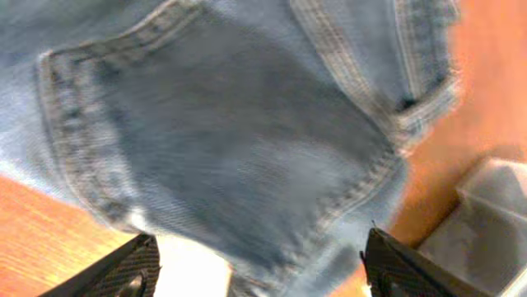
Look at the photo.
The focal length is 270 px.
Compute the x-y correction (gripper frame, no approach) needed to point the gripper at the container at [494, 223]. 24.7cm to the right, 12.4cm down
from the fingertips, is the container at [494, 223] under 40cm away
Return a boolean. true
